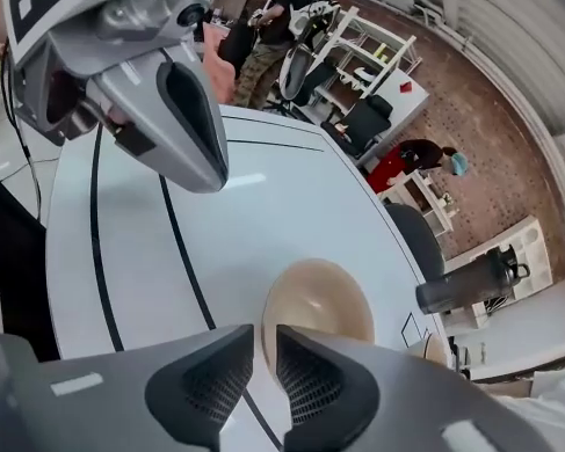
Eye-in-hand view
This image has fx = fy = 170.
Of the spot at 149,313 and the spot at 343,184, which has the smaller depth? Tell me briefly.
It looks like the spot at 149,313 is nearer.
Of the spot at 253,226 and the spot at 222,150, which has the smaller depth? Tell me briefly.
It looks like the spot at 222,150 is nearer.
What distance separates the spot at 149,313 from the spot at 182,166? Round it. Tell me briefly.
It comes to 4 inches.
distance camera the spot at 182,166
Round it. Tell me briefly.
Maybe 4 inches.
